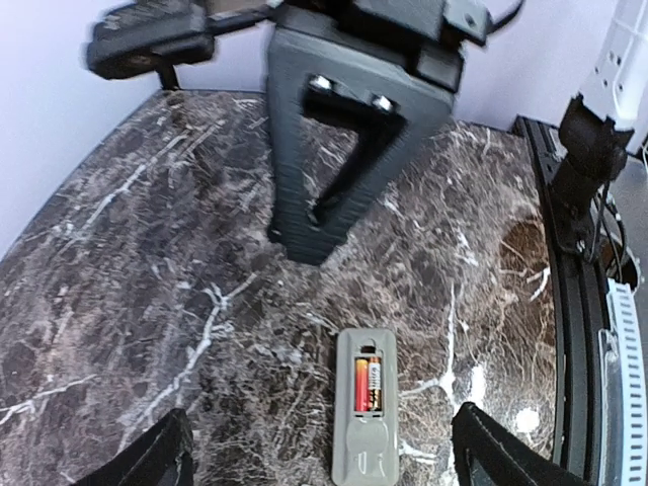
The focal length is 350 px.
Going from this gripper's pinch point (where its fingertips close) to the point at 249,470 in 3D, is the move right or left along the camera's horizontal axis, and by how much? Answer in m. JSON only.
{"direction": "left", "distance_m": 0.054}

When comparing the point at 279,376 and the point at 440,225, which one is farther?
the point at 440,225

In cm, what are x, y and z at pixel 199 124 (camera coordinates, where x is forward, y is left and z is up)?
(52.4, 18.9, 19.7)

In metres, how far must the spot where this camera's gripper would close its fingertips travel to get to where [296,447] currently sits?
0.182

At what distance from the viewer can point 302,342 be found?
296 mm

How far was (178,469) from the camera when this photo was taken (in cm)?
8.0

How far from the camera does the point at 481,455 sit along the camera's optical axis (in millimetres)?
71

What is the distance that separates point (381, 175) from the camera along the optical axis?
0.388 ft

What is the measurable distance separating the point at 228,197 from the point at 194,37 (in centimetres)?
31.3

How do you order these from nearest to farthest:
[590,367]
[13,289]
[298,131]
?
[298,131], [590,367], [13,289]

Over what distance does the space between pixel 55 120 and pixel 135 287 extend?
0.367m

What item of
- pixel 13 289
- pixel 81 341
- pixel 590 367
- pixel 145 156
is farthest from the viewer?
pixel 145 156

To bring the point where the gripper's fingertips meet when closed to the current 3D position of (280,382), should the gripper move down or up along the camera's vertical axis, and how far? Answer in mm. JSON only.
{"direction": "down", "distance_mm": 61}

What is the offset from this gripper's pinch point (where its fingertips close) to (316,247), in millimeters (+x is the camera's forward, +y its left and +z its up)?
(36, 2, 53)

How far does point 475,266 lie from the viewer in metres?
0.335

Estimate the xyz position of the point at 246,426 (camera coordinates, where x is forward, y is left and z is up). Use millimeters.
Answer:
(251, 56, -147)

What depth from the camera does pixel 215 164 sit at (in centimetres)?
45.3

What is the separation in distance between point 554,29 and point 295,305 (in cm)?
56.6

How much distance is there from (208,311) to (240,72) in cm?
52.0

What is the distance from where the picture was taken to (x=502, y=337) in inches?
11.25

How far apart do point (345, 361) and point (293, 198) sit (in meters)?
0.185

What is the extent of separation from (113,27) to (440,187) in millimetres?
389

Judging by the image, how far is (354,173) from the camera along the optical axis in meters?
0.128

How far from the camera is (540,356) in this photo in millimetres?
269

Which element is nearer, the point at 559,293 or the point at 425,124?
the point at 425,124

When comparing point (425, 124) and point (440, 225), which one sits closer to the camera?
point (425, 124)

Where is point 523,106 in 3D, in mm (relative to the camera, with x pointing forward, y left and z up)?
(514, -375, 248)
